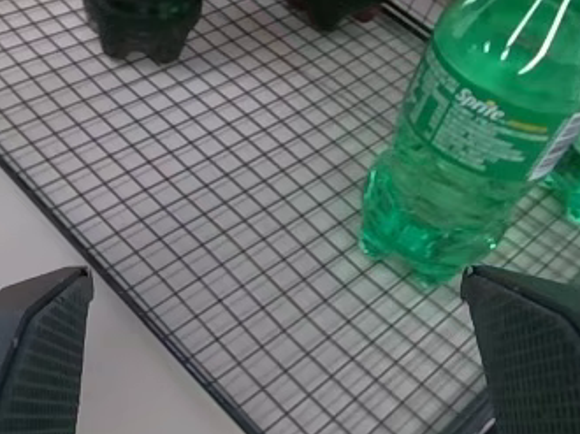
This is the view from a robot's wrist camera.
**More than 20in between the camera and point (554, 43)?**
No.

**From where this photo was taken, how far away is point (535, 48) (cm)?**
About 23.3cm.

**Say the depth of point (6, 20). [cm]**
About 36.3cm.

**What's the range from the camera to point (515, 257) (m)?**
About 0.346m.

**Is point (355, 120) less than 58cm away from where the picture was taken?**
Yes.

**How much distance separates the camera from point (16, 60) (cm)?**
About 34.5cm.

